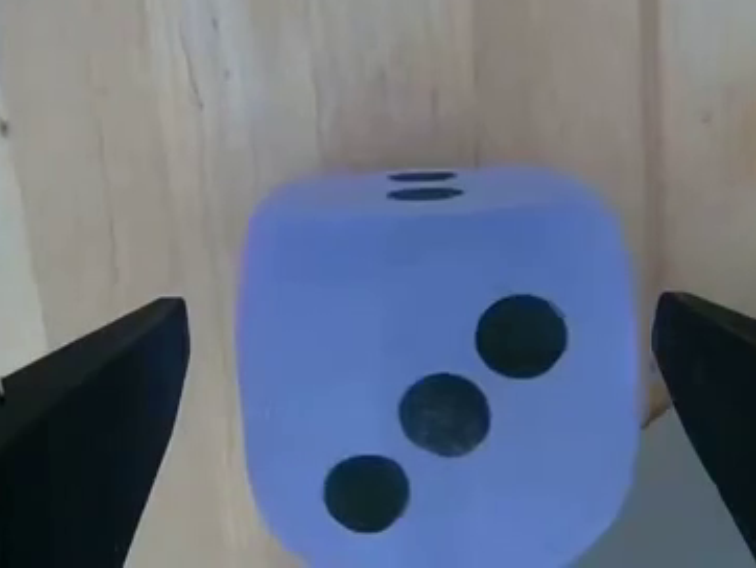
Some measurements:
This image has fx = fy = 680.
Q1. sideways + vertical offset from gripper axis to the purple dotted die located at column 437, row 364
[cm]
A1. right by 0.5 / down by 1.7

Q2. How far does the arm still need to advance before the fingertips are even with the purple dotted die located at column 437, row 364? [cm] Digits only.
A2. 1.1

